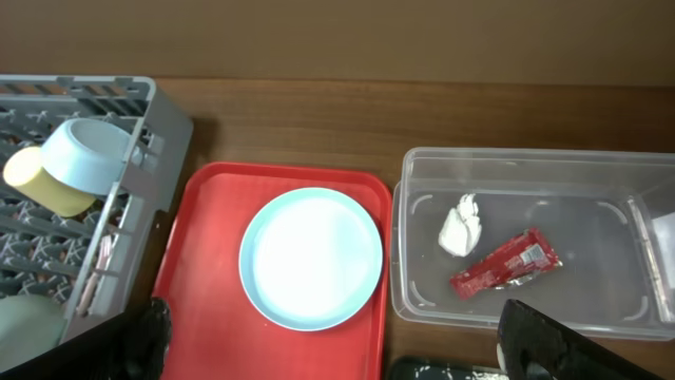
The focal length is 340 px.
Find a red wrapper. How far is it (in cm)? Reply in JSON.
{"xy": [525, 257], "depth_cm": 41.4}
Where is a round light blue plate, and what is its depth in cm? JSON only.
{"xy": [310, 251], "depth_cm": 45.8}
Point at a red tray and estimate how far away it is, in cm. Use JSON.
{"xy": [230, 344], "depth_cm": 42.3}
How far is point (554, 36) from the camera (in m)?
0.451
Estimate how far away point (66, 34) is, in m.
0.546
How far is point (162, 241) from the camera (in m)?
0.485
